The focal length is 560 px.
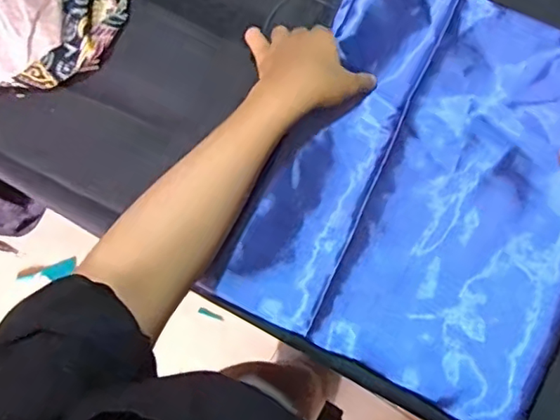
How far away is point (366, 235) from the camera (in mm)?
476

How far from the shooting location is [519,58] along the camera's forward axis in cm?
51.4

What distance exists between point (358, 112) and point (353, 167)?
0.058m

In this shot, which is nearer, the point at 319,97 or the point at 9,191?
the point at 319,97

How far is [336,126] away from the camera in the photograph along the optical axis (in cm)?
49.9

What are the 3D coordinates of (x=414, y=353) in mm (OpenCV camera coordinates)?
(109, 115, 448)

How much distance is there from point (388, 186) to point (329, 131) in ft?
0.237

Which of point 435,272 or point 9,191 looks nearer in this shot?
point 435,272

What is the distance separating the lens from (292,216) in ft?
1.557

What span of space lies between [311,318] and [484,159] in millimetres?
209

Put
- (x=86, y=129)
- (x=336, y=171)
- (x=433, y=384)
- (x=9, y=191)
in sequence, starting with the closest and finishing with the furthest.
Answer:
(x=433, y=384)
(x=336, y=171)
(x=86, y=129)
(x=9, y=191)

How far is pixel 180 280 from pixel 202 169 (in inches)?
3.32

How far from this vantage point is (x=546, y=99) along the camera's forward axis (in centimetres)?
49.5

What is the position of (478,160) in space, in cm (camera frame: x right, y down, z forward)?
(18.0, -4.5, 48.8)

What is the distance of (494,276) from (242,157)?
230mm

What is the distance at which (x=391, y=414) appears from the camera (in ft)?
4.265

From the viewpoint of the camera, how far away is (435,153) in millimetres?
493

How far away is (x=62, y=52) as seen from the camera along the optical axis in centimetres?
52.6

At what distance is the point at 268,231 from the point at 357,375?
0.138 metres

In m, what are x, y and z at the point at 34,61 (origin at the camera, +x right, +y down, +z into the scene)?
(-0.228, -0.139, 0.528)

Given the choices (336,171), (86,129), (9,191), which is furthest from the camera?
(9,191)

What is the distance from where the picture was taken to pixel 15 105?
55.1 cm

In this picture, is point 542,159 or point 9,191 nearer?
point 542,159
